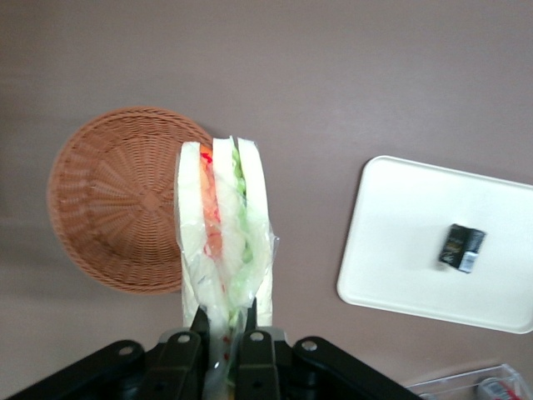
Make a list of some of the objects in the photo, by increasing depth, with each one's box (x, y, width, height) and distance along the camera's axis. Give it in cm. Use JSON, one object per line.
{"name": "small black box", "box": [439, 224, 47, 49], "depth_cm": 52.8}
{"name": "brown wicker basket", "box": [47, 108, 165, 185], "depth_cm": 53.8}
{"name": "white tray", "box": [337, 156, 196, 177], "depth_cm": 56.2}

